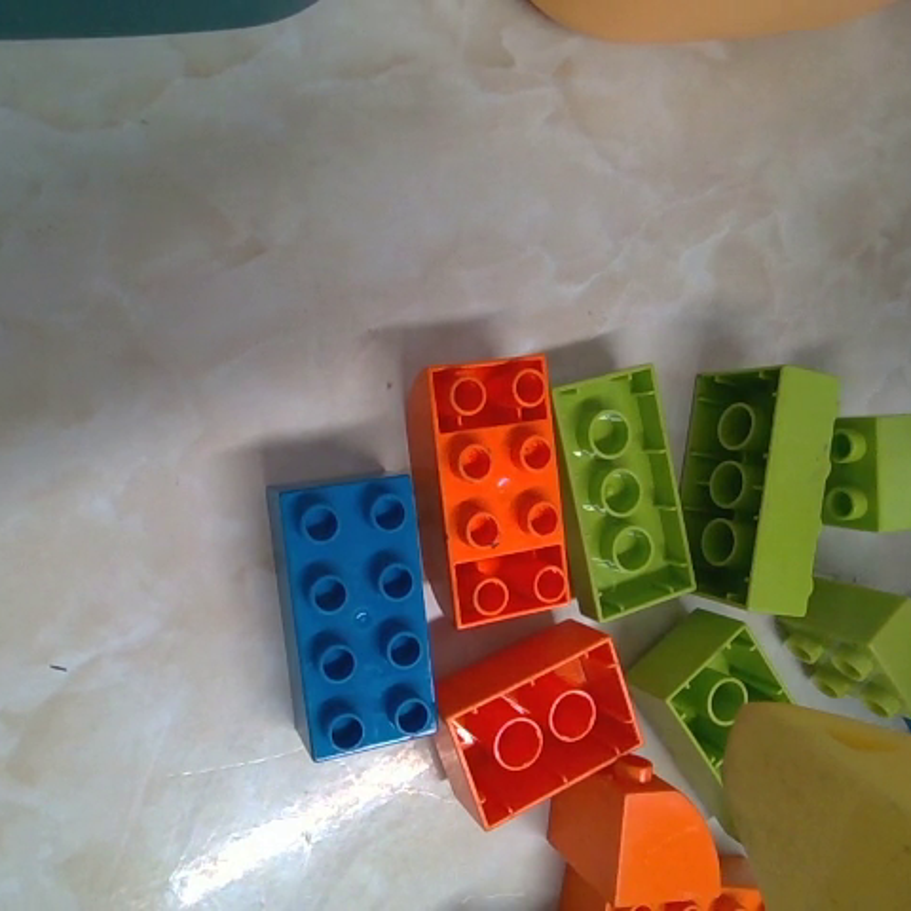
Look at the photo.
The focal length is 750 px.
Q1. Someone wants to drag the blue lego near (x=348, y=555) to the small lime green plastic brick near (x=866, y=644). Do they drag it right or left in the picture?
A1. right

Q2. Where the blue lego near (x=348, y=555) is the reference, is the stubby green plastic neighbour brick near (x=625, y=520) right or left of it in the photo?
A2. right

